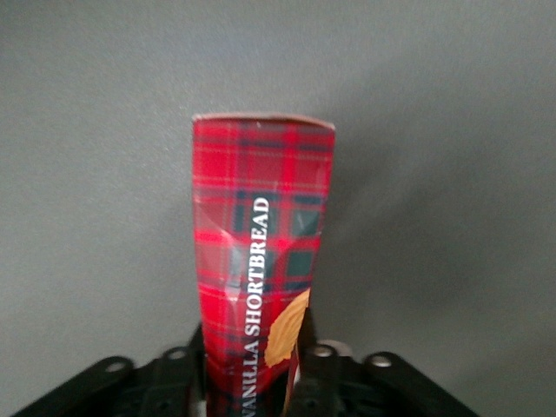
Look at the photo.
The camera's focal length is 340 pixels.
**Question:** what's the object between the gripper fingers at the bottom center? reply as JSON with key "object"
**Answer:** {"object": "vanilla shortbread box"}

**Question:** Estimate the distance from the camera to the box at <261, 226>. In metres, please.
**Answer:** 0.104 m or so.

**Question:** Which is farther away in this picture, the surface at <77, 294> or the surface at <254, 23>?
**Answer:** Farther: the surface at <77, 294>

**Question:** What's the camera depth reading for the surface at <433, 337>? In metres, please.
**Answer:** It's roughly 0.213 m from the lens.

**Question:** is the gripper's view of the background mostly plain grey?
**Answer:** Yes, the background is a plain grey surface.

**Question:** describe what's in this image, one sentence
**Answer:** A red tartan box of vanilla shortbread stands upright between black gripper fingers against a plain grey surface.

